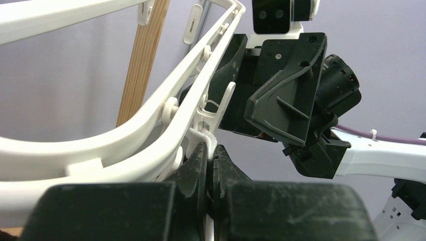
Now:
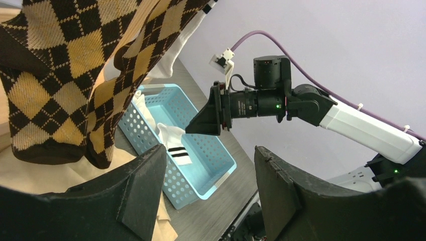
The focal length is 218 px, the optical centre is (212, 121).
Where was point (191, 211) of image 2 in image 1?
out of view
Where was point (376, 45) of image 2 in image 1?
[364, 52]
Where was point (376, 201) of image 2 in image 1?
on the gripper
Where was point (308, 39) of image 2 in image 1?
hidden
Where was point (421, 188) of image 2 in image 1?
on the gripper
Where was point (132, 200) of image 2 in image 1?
on the gripper
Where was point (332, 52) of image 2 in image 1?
hidden
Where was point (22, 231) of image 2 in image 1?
on the gripper
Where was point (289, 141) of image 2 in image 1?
hidden
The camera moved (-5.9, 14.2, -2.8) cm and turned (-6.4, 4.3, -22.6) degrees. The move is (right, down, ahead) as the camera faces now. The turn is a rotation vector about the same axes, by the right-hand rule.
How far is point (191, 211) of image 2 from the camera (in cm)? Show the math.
Match in image 1: out of view, so can't triangulate
Depth: about 49.8 cm
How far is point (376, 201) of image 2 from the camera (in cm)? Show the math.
Match in image 1: it moves with the camera, so can't triangulate
Depth: about 4.2 cm
